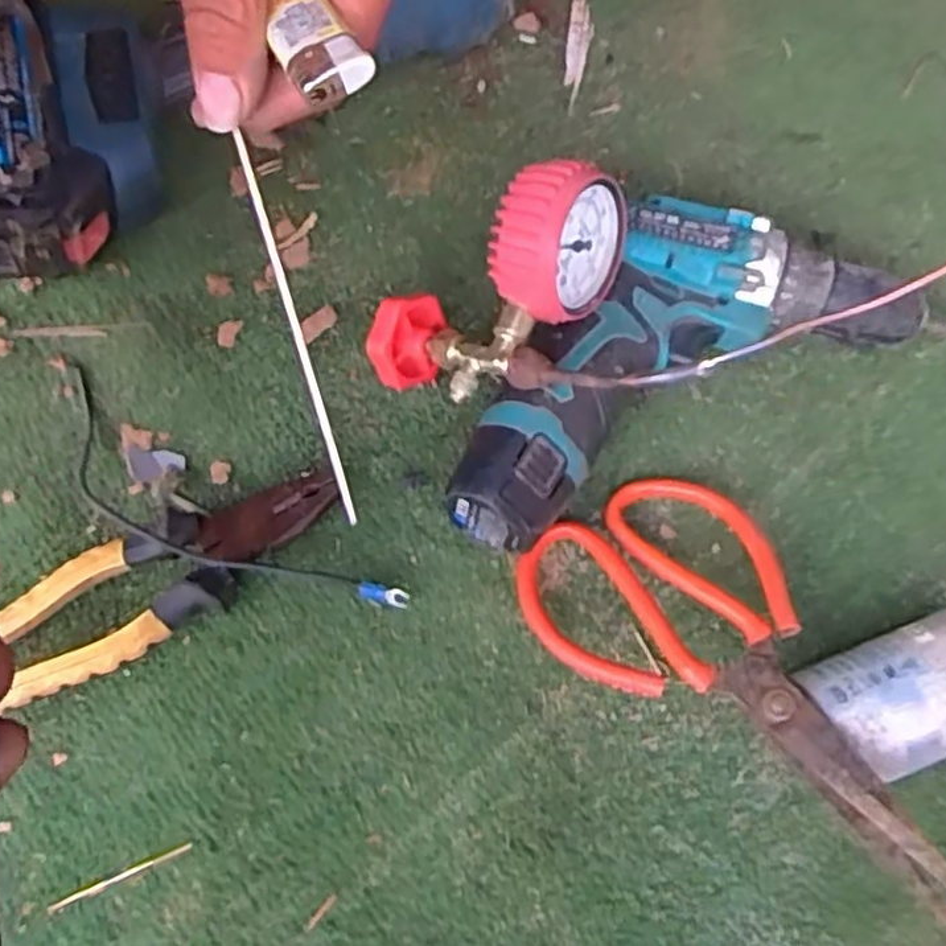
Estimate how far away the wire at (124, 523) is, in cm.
37.9
